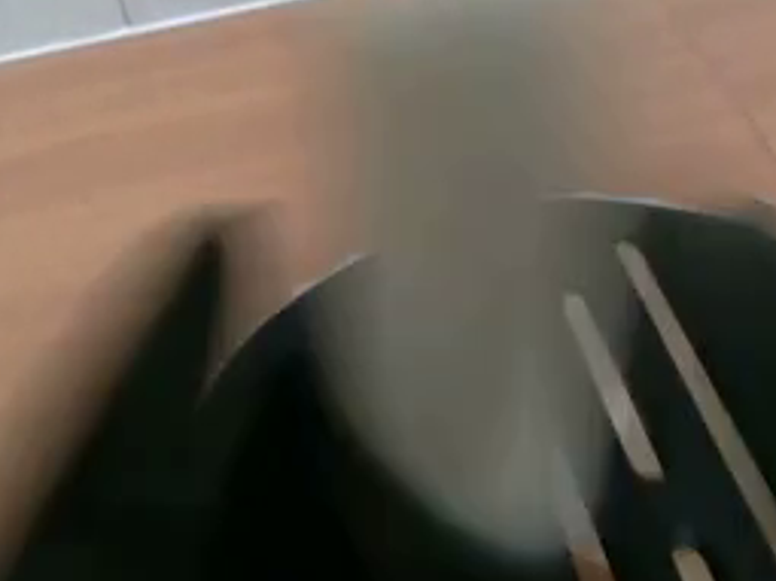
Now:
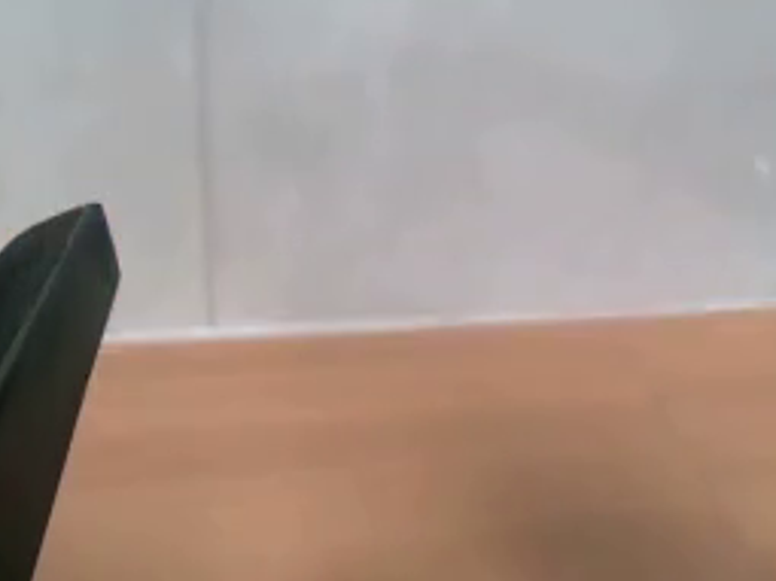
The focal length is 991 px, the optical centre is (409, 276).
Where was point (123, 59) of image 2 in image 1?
out of view
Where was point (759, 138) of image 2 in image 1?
out of view
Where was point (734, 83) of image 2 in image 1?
out of view
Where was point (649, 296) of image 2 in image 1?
out of view
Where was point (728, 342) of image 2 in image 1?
out of view
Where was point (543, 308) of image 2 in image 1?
out of view
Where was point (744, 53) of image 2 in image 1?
out of view
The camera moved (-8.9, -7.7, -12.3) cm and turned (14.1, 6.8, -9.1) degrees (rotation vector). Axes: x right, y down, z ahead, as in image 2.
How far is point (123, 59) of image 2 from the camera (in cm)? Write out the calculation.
Same point in image 1: out of view, so can't triangulate
Estimated depth ≈ 62.0 cm
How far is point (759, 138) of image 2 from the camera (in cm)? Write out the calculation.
Same point in image 1: out of view, so can't triangulate
Estimated depth ≈ 76.8 cm
